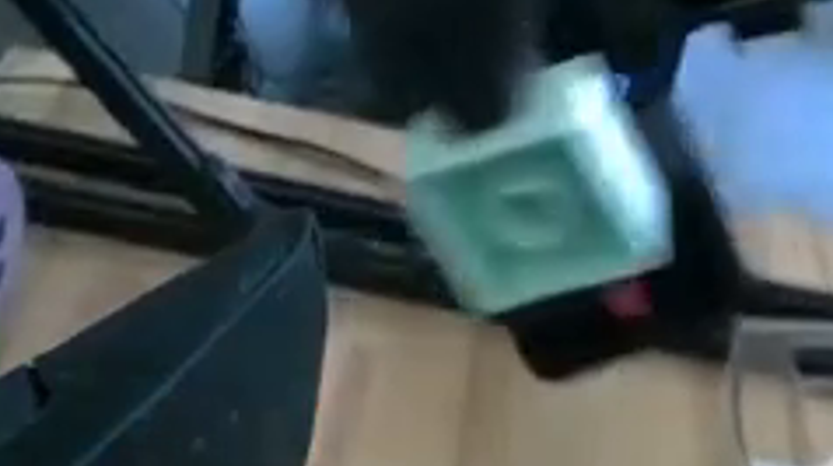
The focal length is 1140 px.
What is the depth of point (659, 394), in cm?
68.8
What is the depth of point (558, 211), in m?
0.175
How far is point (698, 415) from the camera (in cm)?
67.8
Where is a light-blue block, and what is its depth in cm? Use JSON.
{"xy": [540, 194], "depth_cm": 17.4}
